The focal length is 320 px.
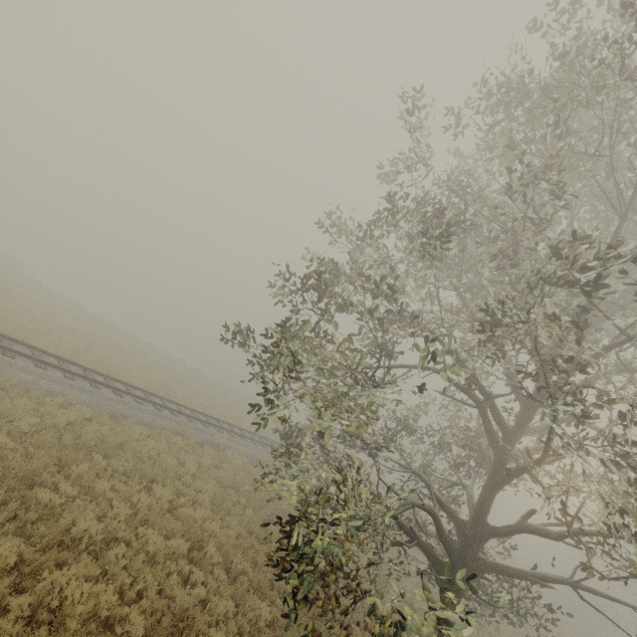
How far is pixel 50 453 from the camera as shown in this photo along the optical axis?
8422 mm

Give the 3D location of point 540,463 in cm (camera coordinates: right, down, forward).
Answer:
(504, 328, 722)

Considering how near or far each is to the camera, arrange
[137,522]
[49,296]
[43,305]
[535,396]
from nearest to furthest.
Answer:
1. [137,522]
2. [535,396]
3. [43,305]
4. [49,296]

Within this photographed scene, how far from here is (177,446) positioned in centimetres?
1411

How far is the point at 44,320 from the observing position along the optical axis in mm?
20391

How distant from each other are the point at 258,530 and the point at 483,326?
1018cm

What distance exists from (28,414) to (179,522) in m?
5.67

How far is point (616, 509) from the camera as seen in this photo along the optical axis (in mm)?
5188

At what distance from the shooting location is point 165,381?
25219 mm

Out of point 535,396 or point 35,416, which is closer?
point 535,396

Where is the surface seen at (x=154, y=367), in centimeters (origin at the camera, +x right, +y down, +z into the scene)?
(-1458, 439, 2836)

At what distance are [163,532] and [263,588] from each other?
2.95m

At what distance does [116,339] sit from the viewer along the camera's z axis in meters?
30.1

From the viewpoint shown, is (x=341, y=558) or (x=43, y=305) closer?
(x=341, y=558)

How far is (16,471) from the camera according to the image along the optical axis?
23.2 ft

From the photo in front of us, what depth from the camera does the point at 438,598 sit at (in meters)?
15.3

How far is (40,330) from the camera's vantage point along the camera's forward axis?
1802 centimetres

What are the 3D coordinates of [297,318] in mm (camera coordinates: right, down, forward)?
(-529, 12, 7867)

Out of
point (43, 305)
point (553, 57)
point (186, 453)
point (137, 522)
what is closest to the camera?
point (553, 57)

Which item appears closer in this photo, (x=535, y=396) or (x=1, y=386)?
(x=535, y=396)
